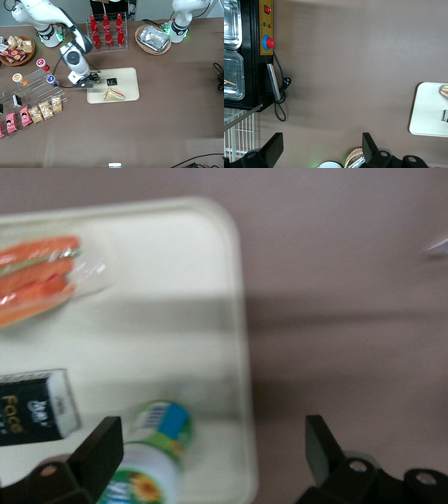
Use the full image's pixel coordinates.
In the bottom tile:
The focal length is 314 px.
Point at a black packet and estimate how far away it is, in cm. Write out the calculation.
Position in the image: (23, 406)
Edge pixels: (20, 374), (28, 443)
Apparent size = √((28 − 20)² + (443 − 374)²) = 69 px
Physical size ≈ 5.5 cm
Depth = focal length × physical size ÷ apparent size = 314 × 5.5 ÷ 69 = 25.0 cm
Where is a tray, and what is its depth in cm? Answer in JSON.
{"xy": [209, 262], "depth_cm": 24.3}
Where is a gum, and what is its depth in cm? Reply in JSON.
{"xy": [153, 449], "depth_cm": 20.7}
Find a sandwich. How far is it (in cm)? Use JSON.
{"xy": [27, 282], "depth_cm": 21.1}
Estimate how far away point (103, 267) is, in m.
0.247
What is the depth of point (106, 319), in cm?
25.6
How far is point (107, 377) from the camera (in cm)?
26.5
